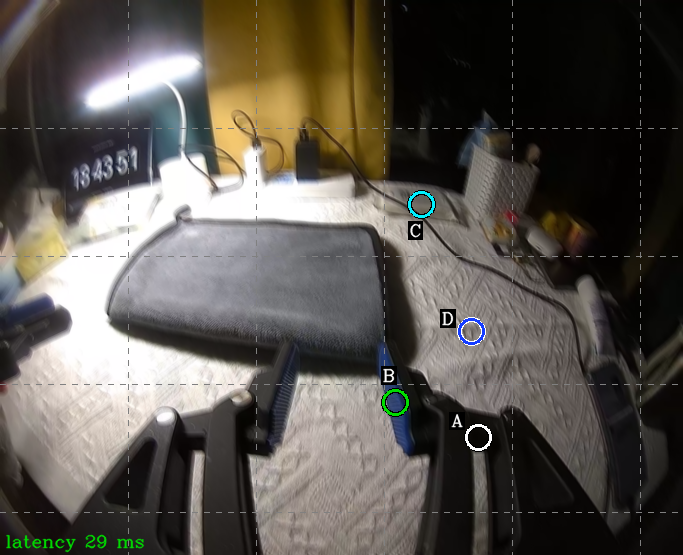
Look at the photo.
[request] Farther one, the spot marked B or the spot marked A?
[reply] the spot marked B
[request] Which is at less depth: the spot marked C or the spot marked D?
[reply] the spot marked D
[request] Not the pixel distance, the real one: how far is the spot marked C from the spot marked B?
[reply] 34.3 cm
